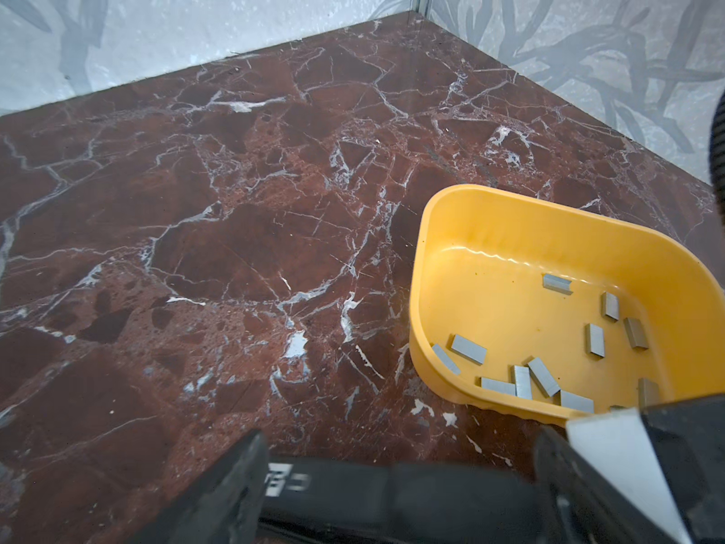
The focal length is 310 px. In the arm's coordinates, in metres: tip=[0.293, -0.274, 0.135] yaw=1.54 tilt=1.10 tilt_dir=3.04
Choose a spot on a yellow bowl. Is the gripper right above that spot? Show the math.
Yellow bowl: pixel (494, 239)
Spot straight below the gripper: (370, 478)
Error right in the picture ~ 0.106 m
Error up in the picture ~ 0.177 m
Picture right, in the arm's axes = (cos(yaw), sin(yaw)) = (cos(1.54), sin(1.54)) = (0.031, 1.000)
Picture up, in the arm's axes = (-sin(yaw), cos(yaw)) = (-1.000, 0.031)
Move = error right * picture right + error up * picture up = 0.106 * (0.031, 1.000) + 0.177 * (-1.000, 0.031) = (-0.174, 0.111) m
New position = tip + move = (0.293, -0.274) + (-0.174, 0.111) = (0.119, -0.163) m
Distance to move = sqrt((-0.174)**2 + 0.111**2) = 0.206 m
Lined up (within 0.02 m)? 0.206 >= 0.02, so no
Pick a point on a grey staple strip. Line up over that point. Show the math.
Grey staple strip: pixel (464, 346)
Spot straight below the gripper: (370, 478)
Error right in the picture ~ 0.069 m
Error up in the picture ~ 0.081 m
Picture right, in the arm's axes = (cos(yaw), sin(yaw)) = (cos(1.54), sin(1.54)) = (0.031, 1.000)
Picture up, in the arm's axes = (-sin(yaw), cos(yaw)) = (-1.000, 0.031)
Move = error right * picture right + error up * picture up = 0.069 * (0.031, 1.000) + 0.081 * (-1.000, 0.031) = (-0.079, 0.072) m
New position = tip + move = (0.293, -0.274) + (-0.079, 0.072) = (0.214, -0.202) m
Distance to move = sqrt((-0.079)**2 + 0.072**2) = 0.107 m
Already lined up (within 0.02 m)? 0.107 >= 0.02, so no
